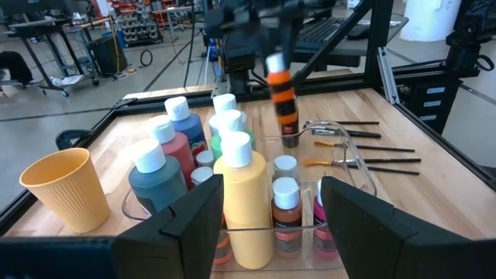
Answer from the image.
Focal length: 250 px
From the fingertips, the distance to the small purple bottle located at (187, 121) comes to 23.2 centimetres.
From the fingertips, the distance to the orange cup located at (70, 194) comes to 32.4 centimetres.
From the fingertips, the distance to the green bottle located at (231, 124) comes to 15.4 centimetres.
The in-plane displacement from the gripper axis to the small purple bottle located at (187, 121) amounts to 9.1 centimetres to the left and 2.9 centimetres down.
